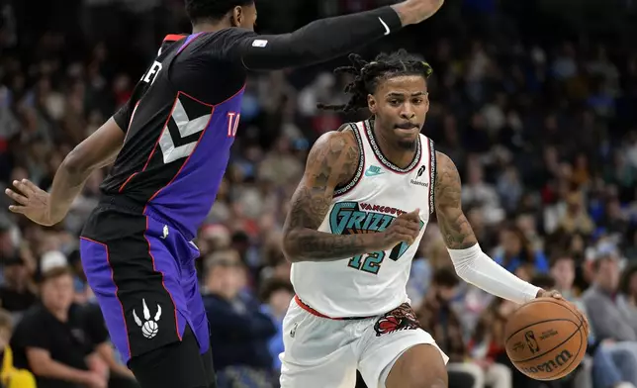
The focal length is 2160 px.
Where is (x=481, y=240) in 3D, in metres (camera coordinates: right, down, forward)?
(2.08, 0.59, 27.64)

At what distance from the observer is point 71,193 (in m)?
10.5

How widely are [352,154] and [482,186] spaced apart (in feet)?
73.5

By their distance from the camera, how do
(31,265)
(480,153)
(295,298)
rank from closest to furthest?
(295,298) → (31,265) → (480,153)

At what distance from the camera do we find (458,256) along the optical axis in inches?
479

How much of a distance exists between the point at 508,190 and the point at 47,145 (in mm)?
9694

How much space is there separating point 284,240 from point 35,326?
6.61 meters

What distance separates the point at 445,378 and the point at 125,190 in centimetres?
216

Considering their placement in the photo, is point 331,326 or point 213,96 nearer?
point 213,96

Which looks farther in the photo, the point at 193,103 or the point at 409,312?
the point at 409,312

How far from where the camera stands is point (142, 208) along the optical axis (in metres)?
9.53

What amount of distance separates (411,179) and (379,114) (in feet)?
1.29

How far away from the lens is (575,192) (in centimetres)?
3434

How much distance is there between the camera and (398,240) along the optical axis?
970 cm

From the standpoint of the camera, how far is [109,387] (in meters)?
18.4

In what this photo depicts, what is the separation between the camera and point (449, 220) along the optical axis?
11961 mm

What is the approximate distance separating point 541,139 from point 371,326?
89.3 feet

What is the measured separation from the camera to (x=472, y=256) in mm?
12102

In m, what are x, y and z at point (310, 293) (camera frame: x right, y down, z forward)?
(-0.05, 0.54, 11.78)

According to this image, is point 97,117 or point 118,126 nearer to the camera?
point 118,126

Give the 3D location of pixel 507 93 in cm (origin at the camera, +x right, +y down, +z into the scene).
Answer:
(353, -187, 4028)

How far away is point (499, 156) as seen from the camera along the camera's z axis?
35.9 meters

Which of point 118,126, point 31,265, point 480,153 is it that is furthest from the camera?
point 480,153
